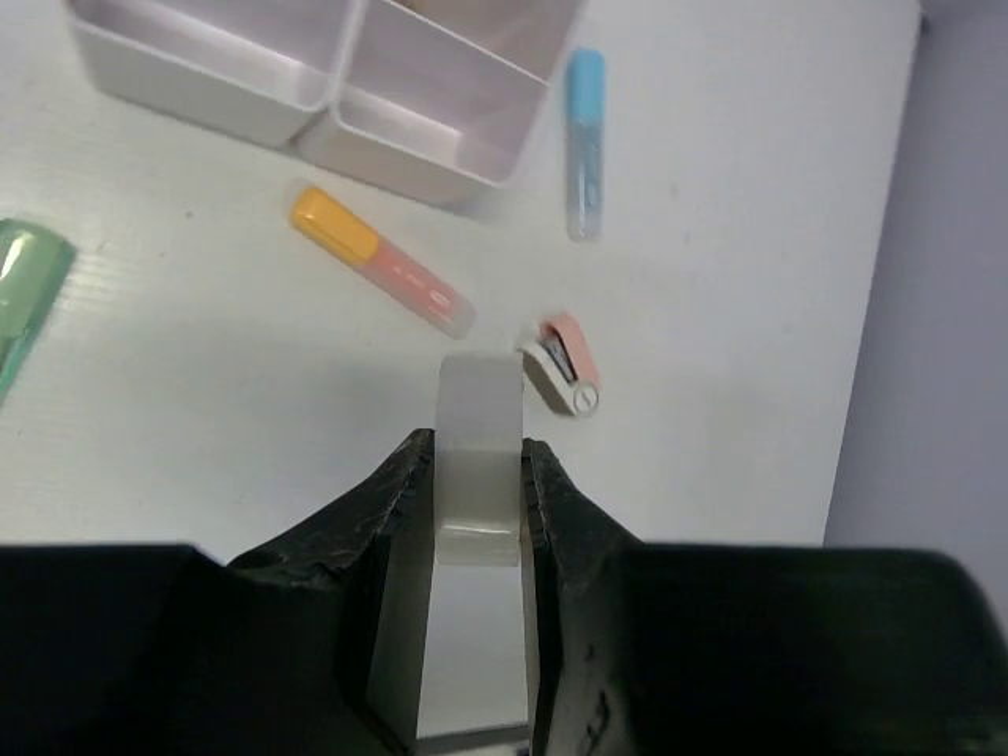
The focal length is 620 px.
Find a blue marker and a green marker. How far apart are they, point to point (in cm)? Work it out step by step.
Blue marker: pixel (586, 71), depth ≈ 39.3 cm
Green marker: pixel (37, 259), depth ≈ 25.7 cm
Offset across the image ≈ 29.0 cm
Depth offset = 39.3 - 25.7 = 13.6 cm
Distance = √(offset across the image² + depth offset²) = √(29.0² + 13.6²) = 32.0 cm
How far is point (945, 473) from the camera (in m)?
0.573
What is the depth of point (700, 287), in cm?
48.7
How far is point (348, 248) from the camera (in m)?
0.323
